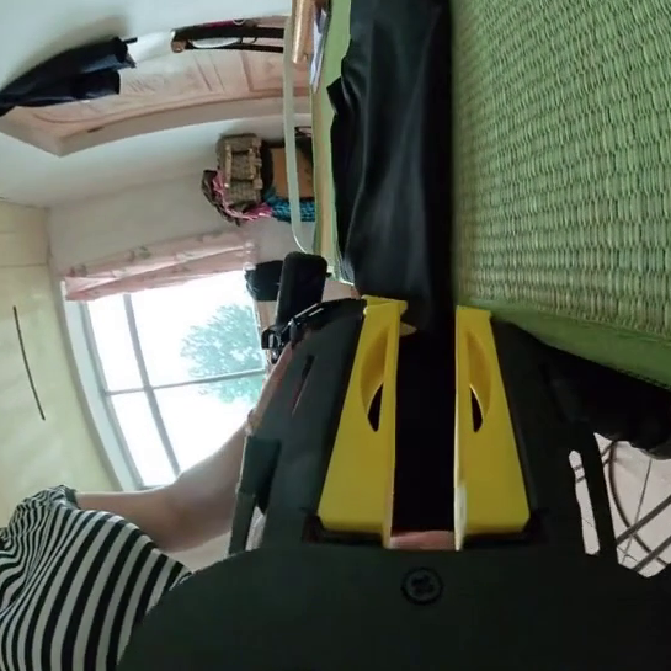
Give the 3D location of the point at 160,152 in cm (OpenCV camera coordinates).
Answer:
(-189.4, -179.8, 316.7)

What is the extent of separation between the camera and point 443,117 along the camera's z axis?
0.256 meters

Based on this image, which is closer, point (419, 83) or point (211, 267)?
point (419, 83)

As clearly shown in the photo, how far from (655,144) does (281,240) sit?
169.13 inches

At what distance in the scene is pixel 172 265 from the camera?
4180mm

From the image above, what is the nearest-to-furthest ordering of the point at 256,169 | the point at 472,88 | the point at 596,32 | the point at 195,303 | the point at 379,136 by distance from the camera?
the point at 596,32 → the point at 472,88 → the point at 379,136 → the point at 256,169 → the point at 195,303

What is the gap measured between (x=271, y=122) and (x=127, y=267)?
2.510m

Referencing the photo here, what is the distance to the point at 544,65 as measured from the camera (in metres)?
0.134

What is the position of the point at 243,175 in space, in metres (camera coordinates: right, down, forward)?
(-0.939, -1.484, 3.139)

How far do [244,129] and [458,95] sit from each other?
345.5 centimetres

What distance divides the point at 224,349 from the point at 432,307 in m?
4.679

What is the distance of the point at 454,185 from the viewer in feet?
0.875

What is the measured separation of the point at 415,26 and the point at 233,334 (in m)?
4.626

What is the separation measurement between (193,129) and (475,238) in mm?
3444

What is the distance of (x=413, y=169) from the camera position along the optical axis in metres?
0.292

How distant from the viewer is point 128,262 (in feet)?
13.295

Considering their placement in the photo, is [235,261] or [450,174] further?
[235,261]

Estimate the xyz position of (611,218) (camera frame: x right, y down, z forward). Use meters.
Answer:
(0.119, -0.052, 0.115)

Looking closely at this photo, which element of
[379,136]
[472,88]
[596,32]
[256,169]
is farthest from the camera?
[256,169]

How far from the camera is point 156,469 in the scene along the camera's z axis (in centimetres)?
519.9

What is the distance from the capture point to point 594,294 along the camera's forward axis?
13.3cm

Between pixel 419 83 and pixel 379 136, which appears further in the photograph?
pixel 379 136

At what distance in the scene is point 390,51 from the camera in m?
0.310
